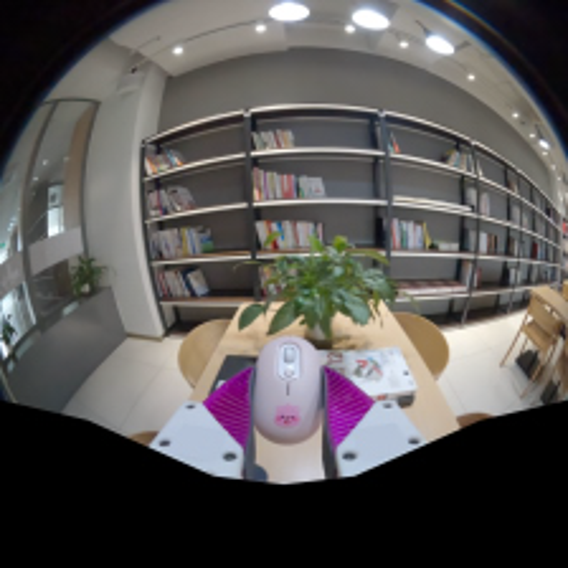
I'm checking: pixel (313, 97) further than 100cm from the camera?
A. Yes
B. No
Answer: A. Yes
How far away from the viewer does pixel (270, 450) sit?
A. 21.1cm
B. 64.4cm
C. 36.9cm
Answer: C. 36.9cm
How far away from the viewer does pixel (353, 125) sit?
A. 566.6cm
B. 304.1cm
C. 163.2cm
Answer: C. 163.2cm
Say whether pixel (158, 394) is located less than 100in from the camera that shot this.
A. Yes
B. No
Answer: A. Yes
